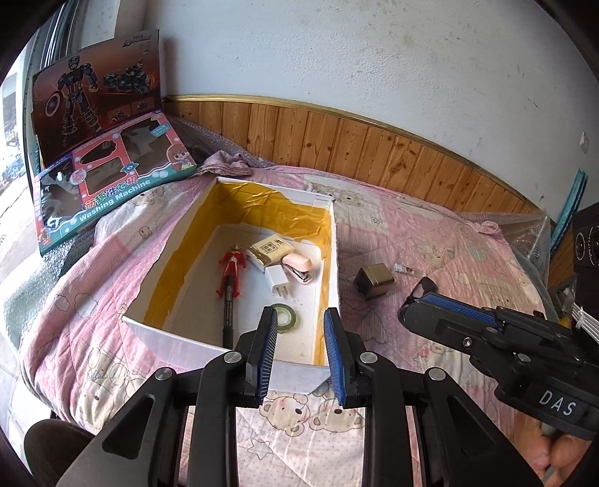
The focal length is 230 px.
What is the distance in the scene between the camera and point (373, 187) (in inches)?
28.29

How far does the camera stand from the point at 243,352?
0.087 m

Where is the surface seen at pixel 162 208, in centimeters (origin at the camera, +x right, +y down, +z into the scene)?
(-32.0, -10.6, 46.3)

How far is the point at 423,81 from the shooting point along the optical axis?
0.460 meters

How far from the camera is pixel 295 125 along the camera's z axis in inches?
24.62

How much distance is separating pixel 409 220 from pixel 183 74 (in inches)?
34.53

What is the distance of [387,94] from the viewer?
0.518m

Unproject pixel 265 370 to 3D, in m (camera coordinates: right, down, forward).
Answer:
(-0.013, 0.044, 0.080)

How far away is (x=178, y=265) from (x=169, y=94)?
2.229 feet

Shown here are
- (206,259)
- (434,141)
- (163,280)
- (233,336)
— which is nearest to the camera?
(163,280)

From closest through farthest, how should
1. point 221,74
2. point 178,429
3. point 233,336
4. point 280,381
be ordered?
1. point 178,429
2. point 280,381
3. point 233,336
4. point 221,74

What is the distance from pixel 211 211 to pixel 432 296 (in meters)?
0.392

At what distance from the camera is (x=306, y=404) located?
261 mm

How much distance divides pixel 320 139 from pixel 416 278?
19.20 inches

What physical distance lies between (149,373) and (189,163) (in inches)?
19.77

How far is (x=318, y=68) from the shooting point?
0.496m

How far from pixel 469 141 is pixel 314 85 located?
1.767 ft

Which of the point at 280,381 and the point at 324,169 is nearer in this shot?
the point at 280,381

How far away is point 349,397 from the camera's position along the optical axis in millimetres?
66

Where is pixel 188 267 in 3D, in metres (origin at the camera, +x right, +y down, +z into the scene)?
(-0.183, 0.021, 0.349)

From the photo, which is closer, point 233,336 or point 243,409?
point 243,409

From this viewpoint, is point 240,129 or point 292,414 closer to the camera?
point 292,414

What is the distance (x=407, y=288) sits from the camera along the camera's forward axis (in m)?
0.442
